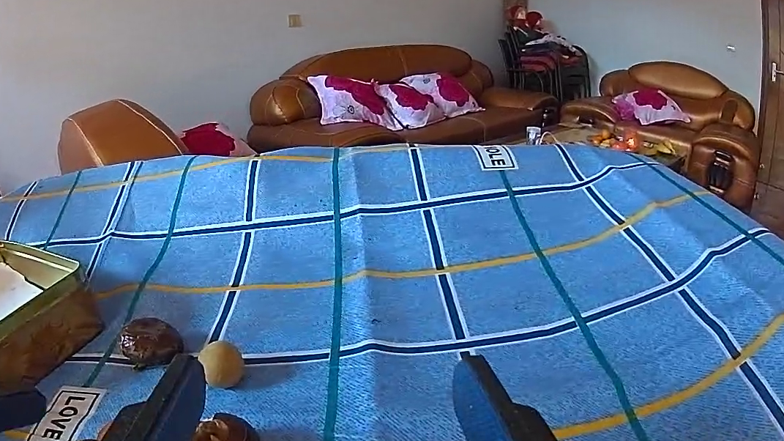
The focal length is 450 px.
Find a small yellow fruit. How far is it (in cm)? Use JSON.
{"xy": [221, 360], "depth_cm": 23.5}
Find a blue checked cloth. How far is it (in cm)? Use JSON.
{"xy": [624, 303], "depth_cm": 23.9}
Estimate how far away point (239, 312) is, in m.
0.302
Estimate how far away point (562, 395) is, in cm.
19.8
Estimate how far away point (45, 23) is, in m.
1.886
